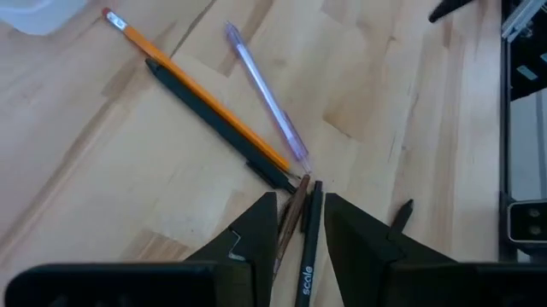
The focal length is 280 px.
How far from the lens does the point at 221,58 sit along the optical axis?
24.2 cm

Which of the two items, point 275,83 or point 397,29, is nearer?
point 275,83

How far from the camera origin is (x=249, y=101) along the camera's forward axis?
0.24 m

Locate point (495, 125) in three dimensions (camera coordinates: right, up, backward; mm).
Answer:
(285, 40, -355)

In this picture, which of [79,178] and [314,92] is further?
[314,92]

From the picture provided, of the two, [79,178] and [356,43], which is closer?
[79,178]

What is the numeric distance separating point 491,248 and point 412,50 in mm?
240

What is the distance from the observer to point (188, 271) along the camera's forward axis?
1.37 inches

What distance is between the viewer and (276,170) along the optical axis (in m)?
0.22

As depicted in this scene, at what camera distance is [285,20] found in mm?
283

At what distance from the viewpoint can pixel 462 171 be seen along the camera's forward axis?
0.31m

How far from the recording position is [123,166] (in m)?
0.18

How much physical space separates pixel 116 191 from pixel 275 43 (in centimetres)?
19.1

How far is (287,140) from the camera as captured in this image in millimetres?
239

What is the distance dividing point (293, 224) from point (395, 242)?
15.3 cm

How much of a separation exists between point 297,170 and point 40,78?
0.19 m

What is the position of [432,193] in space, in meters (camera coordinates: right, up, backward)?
(0.160, -0.038, -0.281)

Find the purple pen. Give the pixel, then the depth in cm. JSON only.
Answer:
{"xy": [269, 101], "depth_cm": 23.6}
